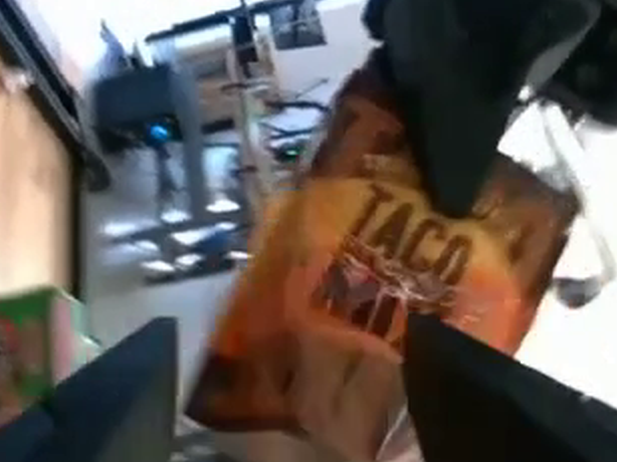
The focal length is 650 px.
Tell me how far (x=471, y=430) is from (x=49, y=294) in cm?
35.6

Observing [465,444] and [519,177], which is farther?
[519,177]

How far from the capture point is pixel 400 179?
0.188 meters

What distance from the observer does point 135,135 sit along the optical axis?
12.075ft

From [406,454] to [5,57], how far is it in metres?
0.650

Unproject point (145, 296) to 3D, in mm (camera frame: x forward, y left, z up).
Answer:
(3837, 977, -391)

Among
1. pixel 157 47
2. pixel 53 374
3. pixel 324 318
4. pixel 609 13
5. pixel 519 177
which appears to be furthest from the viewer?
pixel 157 47

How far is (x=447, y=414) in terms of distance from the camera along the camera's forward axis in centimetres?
9.1

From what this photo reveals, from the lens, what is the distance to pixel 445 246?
185mm

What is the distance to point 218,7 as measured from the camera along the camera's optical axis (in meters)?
4.389

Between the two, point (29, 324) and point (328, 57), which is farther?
point (328, 57)

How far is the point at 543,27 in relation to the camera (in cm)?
20.7

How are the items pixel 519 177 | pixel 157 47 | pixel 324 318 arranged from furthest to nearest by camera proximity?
1. pixel 157 47
2. pixel 519 177
3. pixel 324 318

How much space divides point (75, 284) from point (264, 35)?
3.950 metres

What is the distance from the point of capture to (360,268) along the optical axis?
0.179 m

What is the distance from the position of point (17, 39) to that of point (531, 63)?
639mm

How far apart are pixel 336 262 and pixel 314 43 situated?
14.614 ft

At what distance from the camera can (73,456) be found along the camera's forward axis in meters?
0.060

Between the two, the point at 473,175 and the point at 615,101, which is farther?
the point at 615,101

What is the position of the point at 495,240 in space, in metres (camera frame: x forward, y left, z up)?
(0.189, -0.052, -0.003)

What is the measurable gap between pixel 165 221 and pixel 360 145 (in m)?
3.572

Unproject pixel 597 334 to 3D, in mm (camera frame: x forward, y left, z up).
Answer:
(3280, -1385, -500)

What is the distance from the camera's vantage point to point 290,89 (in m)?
4.394
